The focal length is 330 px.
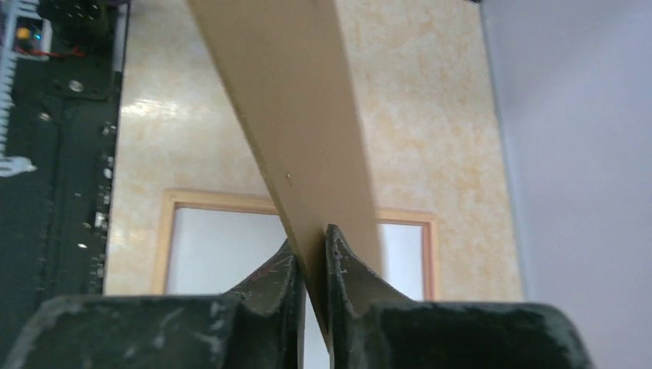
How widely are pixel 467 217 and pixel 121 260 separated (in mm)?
569

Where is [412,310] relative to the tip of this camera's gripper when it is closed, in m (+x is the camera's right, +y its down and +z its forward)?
(0.012, -0.008, -0.116)

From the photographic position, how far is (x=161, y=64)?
484 millimetres

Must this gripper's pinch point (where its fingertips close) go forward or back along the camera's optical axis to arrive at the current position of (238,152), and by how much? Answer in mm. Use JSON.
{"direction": "forward", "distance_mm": 350}

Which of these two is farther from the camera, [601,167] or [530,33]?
[530,33]

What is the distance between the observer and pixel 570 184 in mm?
597

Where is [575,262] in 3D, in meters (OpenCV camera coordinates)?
(0.441, 0.134, 0.581)

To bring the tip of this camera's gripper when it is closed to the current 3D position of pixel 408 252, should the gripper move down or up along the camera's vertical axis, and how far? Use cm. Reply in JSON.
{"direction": "down", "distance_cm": 9.2}

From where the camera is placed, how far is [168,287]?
42.6 cm

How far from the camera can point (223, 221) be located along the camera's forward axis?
46.5cm

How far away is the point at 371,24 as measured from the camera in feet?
2.11

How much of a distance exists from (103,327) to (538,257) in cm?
76.4

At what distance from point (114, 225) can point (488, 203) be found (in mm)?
639

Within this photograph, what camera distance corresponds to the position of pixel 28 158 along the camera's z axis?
0.40 m

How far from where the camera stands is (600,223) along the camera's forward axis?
548mm

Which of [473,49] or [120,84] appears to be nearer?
[120,84]

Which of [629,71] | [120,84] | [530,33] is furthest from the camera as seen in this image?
[530,33]

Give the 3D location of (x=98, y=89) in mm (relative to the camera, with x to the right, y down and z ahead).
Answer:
(-306, -131, 441)

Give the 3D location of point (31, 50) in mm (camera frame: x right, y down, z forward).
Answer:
(-380, -176, 424)

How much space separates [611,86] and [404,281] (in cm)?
47.2

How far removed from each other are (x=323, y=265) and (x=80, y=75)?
483mm

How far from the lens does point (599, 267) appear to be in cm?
54.8

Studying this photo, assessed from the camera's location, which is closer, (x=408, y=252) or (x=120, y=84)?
(x=120, y=84)

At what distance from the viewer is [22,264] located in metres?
0.38

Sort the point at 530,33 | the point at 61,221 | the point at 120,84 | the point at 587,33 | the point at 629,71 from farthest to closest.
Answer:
the point at 530,33 > the point at 587,33 > the point at 629,71 > the point at 120,84 > the point at 61,221

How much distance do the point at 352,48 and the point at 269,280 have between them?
60.4 centimetres

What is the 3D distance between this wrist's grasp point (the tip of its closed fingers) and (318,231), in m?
0.02
